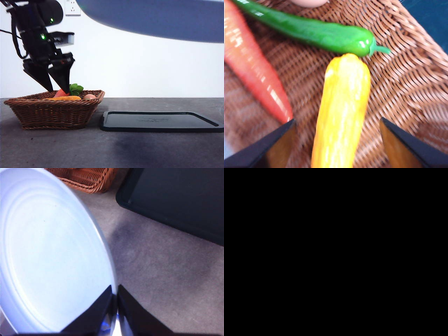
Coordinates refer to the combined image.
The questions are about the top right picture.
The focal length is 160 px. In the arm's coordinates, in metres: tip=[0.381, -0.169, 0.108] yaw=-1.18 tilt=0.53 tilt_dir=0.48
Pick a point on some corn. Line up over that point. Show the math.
Corn: at (343, 112)
Going straight down, the gripper lands at: (341, 120)
Gap right in the picture ≈ 0.002 m
Gap up in the picture ≈ 0.008 m
Picture right, in the arm's axes = (cos(yaw), sin(yaw)) = (cos(-1.18), sin(-1.18)) = (0.381, -0.925)
Picture up, in the arm's axes = (-sin(yaw), cos(yaw)) = (0.925, 0.381)
Move = gap right · picture right + gap up · picture up = 0.002 · (0.381, -0.925) + 0.008 · (0.925, 0.381) = (0.008, 0.001) m
New position = tip + move = (0.381, -0.169) + (0.008, 0.001) = (0.389, -0.168) m
Distance to move = √(0.008² + 0.001²) = 0.008 m
Lined up to begin with (within 0.02 m)? 0.008 < 0.02, so yes
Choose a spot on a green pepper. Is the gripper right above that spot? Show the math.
Green pepper: at (322, 33)
Going straight down, the gripper lands at: (341, 120)
Gap right in the picture ≈ -0.020 m
Gap up in the picture ≈ 0.094 m
Picture right, in the arm's axes = (cos(yaw), sin(yaw)) = (cos(-1.18), sin(-1.18)) = (0.381, -0.925)
Picture up, in the arm's axes = (-sin(yaw), cos(yaw)) = (0.925, 0.381)
Move = gap right · picture right + gap up · picture up = -0.020 · (0.381, -0.925) + 0.094 · (0.925, 0.381) = (0.079, 0.054) m
New position = tip + move = (0.381, -0.169) + (0.079, 0.054) = (0.460, -0.115) m
Distance to move = √(0.079² + 0.054²) = 0.096 m
Lined up (within 0.02 m)? 0.096 ≥ 0.02, so no
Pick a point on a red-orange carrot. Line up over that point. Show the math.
Red-orange carrot: at (255, 70)
Going straight down, the gripper lands at: (341, 120)
Gap right in the picture ≈ -0.087 m
Gap up in the picture ≈ 0.051 m
Picture right, in the arm's axes = (cos(yaw), sin(yaw)) = (cos(-1.18), sin(-1.18)) = (0.381, -0.925)
Picture up, in the arm's axes = (-sin(yaw), cos(yaw)) = (0.925, 0.381)
Move = gap right · picture right + gap up · picture up = -0.087 · (0.381, -0.925) + 0.051 · (0.925, 0.381) = (0.014, 0.100) m
New position = tip + move = (0.381, -0.169) + (0.014, 0.100) = (0.395, -0.069) m
Distance to move = √(0.014² + 0.100²) = 0.101 m
Lined up to begin with (within 0.02 m)? 0.101 ≥ 0.02, so no
